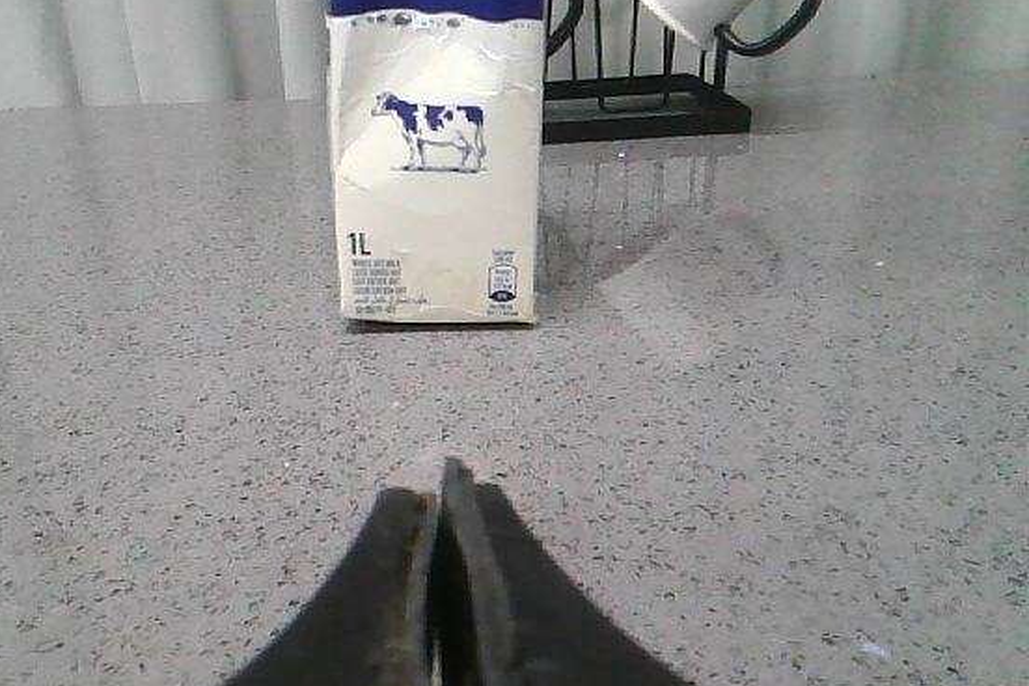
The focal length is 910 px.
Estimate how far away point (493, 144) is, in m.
0.312
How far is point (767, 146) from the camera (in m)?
0.556
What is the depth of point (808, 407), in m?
0.286
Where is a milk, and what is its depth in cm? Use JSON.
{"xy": [435, 8], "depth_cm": 29.6}
